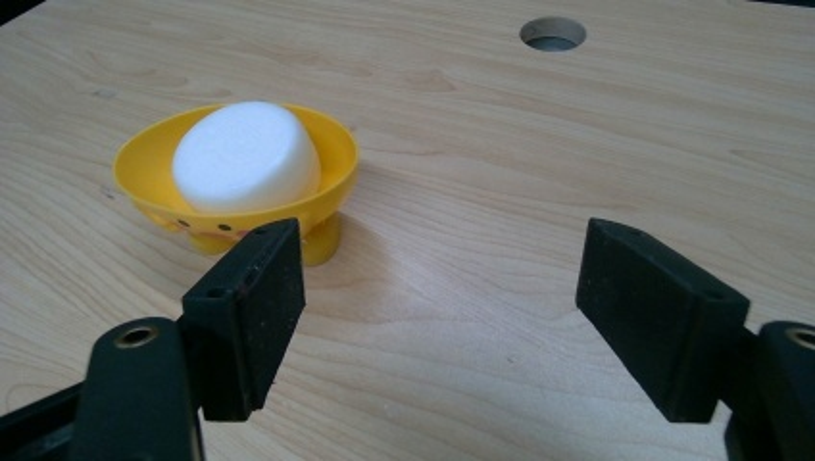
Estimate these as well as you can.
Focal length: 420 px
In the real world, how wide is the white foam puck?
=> 65 millimeters
